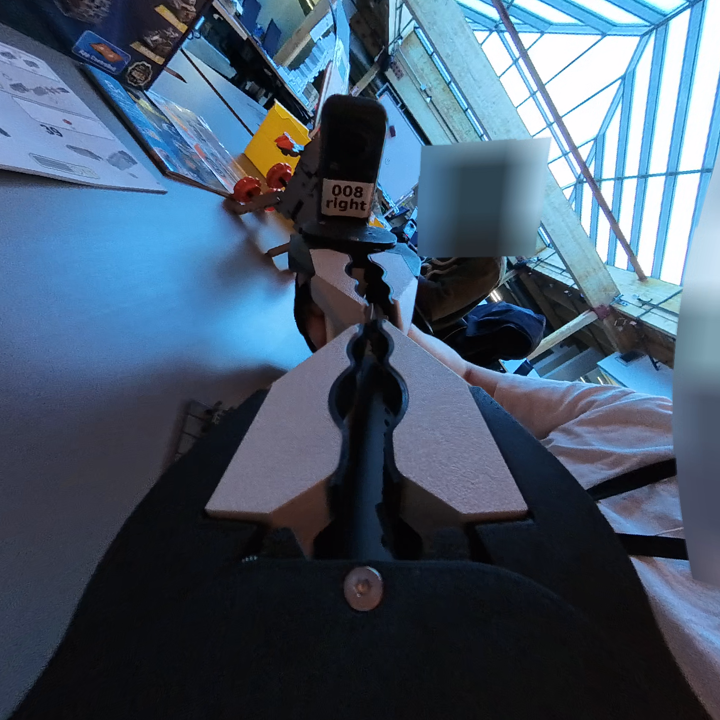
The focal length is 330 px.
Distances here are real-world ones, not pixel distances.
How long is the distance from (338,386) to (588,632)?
71mm

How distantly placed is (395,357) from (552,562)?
0.067 meters

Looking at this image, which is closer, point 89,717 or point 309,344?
point 89,717

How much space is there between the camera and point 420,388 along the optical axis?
0.095m

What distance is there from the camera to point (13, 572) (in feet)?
0.350

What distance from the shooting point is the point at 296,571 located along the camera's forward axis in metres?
0.053

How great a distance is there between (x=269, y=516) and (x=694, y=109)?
710.1cm

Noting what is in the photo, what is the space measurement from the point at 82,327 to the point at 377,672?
19.6 centimetres

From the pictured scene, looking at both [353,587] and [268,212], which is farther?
[268,212]

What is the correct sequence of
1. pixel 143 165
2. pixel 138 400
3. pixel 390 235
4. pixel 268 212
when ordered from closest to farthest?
1. pixel 138 400
2. pixel 390 235
3. pixel 143 165
4. pixel 268 212

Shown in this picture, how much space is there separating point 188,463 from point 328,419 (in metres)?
0.032

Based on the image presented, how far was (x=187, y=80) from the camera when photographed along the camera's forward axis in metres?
0.598

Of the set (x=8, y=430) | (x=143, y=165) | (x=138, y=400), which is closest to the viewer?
(x=8, y=430)

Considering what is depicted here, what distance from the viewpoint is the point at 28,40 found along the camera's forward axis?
0.282m

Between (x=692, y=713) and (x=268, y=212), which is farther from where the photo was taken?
(x=268, y=212)

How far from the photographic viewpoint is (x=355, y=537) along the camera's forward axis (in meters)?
0.208

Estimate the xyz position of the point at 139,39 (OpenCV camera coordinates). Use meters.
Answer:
(-0.222, -0.325, 0.343)

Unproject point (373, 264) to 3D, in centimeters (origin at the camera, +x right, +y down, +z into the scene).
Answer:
(1.0, -6.2, 21.5)

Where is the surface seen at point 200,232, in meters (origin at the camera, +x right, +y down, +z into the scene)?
(-0.148, -0.120, 0.317)

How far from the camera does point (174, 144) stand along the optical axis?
38.0 centimetres

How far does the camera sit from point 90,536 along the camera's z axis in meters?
0.125

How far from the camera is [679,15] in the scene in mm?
4045

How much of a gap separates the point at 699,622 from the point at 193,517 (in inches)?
12.99
